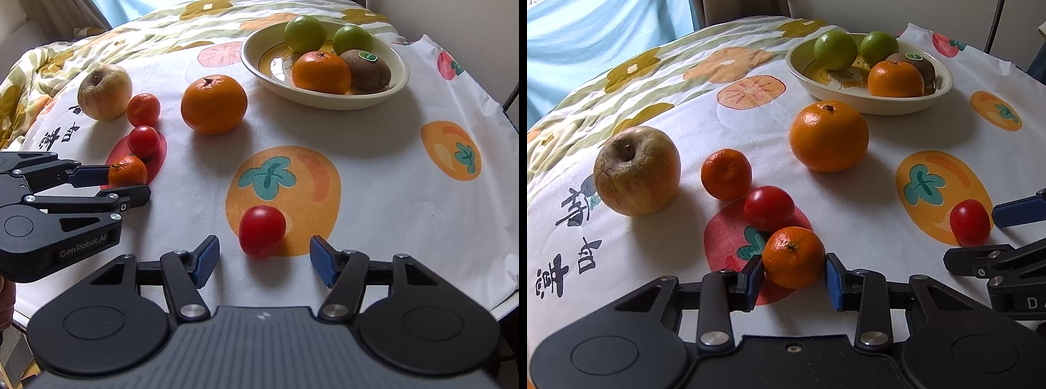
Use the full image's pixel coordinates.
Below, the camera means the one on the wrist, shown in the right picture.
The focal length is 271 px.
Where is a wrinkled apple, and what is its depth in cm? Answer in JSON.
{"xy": [637, 170], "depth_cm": 16.3}
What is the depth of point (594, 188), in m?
0.23
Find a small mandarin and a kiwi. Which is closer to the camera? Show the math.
Small mandarin: pixel (794, 258), depth ~ 13.5 cm
Kiwi: pixel (922, 62), depth ~ 25.6 cm
Compare the depths: 13.5 < 25.6
Closer to the camera: small mandarin
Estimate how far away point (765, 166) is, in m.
0.23
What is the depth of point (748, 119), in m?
0.27
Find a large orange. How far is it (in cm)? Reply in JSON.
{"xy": [829, 135], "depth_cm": 18.5}
